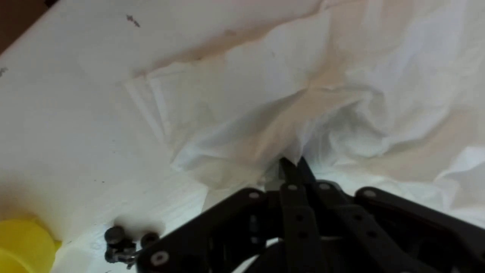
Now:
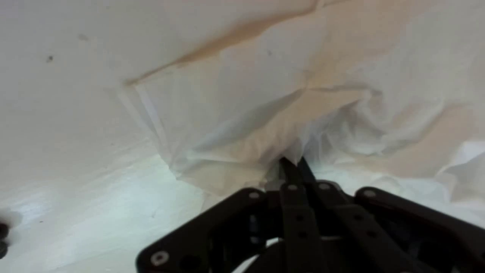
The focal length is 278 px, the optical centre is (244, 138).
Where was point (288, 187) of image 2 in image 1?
on the gripper
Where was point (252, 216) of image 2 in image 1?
on the gripper
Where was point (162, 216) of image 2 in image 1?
hidden
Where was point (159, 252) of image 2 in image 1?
on the gripper
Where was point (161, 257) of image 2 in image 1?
on the gripper
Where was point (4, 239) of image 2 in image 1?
hidden
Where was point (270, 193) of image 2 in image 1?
on the gripper
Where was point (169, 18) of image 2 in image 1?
out of view
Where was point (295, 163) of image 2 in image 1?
on the gripper
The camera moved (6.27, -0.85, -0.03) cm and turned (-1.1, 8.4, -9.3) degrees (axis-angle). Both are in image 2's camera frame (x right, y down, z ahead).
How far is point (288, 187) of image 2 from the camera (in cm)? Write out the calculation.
Match in image 1: it moves with the camera, so can't triangulate
Estimated depth ~ 12.6 cm
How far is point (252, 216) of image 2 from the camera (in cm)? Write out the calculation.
Match in image 1: it moves with the camera, so can't triangulate
Estimated depth ~ 11.5 cm
